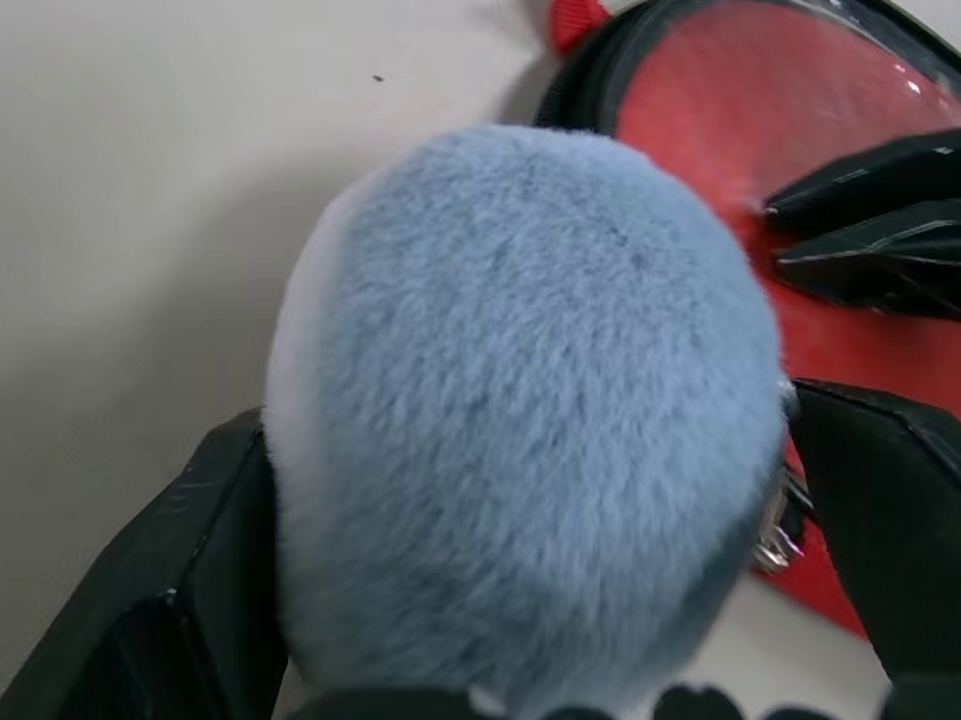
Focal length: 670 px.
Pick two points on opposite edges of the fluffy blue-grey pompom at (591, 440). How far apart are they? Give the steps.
Actual span ≈ 5.8 cm
Edges: (268, 368), (772, 481)
Apparent span = sqrt((772 - 268)^2 + (481 - 368)^2) = 517 px
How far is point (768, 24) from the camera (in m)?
0.188
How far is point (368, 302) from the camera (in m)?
0.068
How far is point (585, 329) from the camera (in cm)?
6.8
